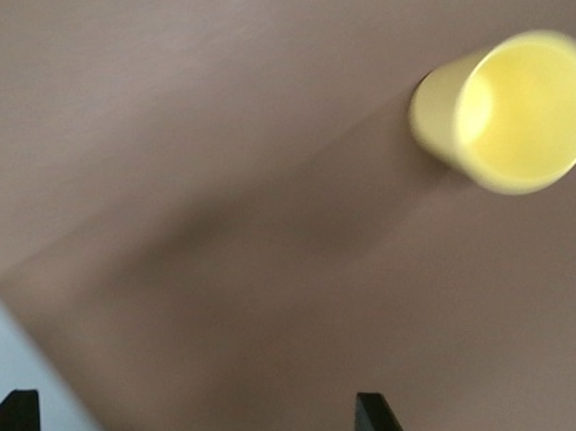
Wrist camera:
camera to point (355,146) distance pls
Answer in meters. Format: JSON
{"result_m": 0.356}

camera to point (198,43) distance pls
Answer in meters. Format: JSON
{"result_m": 0.322}

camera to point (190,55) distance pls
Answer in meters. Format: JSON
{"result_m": 0.323}

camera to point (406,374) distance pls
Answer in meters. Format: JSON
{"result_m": 0.403}

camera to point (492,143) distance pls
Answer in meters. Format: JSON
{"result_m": 0.357}

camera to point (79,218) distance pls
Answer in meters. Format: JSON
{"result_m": 0.333}

